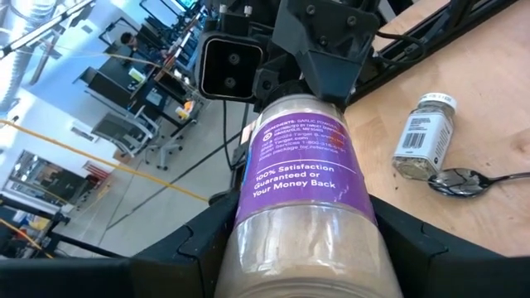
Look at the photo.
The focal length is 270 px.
<question>Would a rule saying the gripper must be to the right of the white-label jar, in the camera's view, be satisfied?</question>
<answer>no</answer>
<question>If this image were projected onto a see-through screen, is the white-label jar on the left or right for viewers on the projector's side?</question>
<answer>right</answer>
